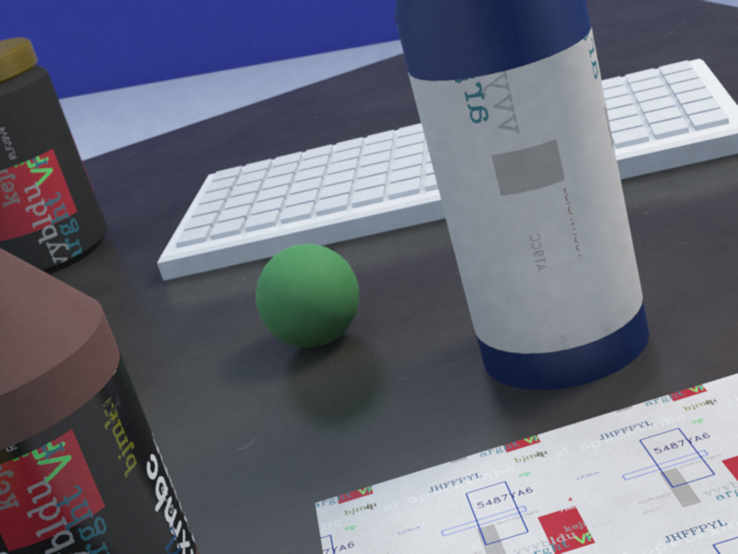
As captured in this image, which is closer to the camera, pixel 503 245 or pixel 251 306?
pixel 503 245

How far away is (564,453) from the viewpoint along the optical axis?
1.203 feet

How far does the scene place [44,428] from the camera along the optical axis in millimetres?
292

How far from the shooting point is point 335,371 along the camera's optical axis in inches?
18.12

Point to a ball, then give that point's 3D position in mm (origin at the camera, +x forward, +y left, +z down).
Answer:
(307, 296), at (459, 24, 8)

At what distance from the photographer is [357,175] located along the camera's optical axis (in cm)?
63.2

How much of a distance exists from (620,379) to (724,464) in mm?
64

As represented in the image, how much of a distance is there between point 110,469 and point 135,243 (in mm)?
379

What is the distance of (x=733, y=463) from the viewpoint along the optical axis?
33.9 cm

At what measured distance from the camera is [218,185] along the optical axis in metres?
0.675

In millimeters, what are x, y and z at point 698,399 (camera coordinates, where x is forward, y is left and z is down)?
(374, -106, 40)

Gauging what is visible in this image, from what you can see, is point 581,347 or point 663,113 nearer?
point 581,347

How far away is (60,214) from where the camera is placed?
653 millimetres

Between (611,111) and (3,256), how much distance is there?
1.261 feet

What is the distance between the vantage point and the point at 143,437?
0.322m

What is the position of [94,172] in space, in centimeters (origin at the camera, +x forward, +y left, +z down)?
(84.7, 20.0, -7.6)

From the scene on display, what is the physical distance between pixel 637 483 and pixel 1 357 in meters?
0.184

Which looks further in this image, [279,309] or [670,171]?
[670,171]
